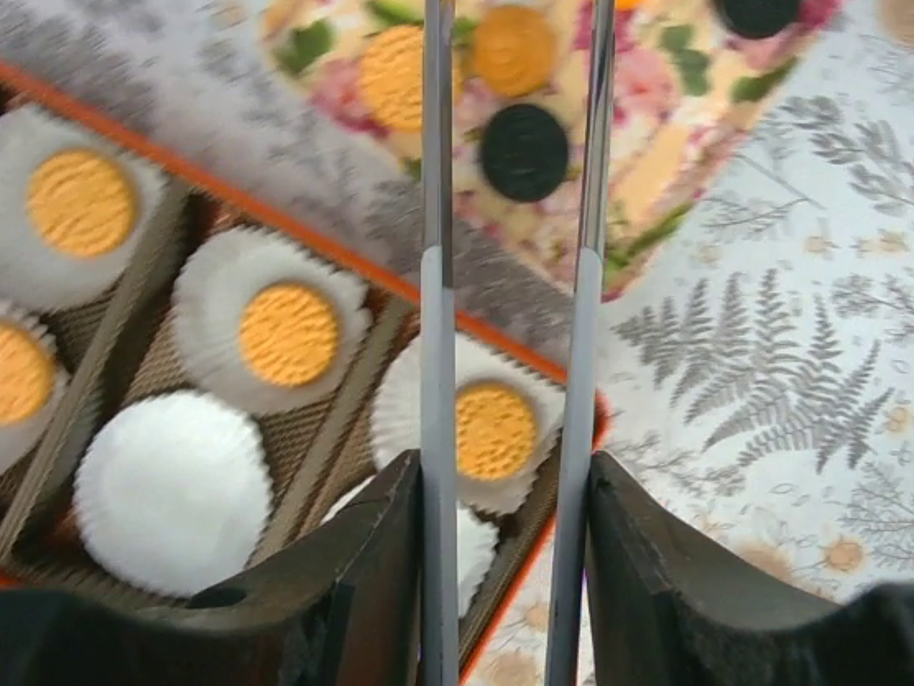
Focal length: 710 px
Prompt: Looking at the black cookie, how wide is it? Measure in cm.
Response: around 4.3 centimeters

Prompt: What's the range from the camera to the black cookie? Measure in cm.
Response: around 33.7 centimeters

